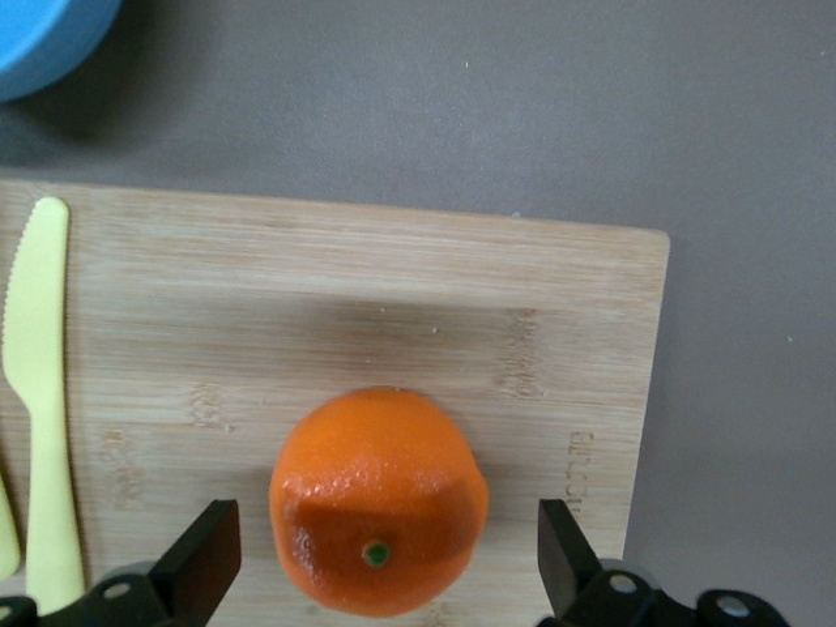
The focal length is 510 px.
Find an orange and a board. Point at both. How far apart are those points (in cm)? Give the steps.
Orange: pixel (378, 499), depth ≈ 15.3 cm
Board: pixel (523, 328), depth ≈ 19.9 cm
Offset in the image plane ≈ 7.4 cm
Depth offset = 19.9 - 15.3 = 4.6 cm
Total distance = sqrt(offset in the image plane^2 + depth offset^2) = sqrt(7.4^2 + 4.6^2) = 8.7 cm
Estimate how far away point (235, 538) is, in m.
0.150
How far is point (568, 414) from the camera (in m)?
0.206
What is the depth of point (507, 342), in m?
0.200
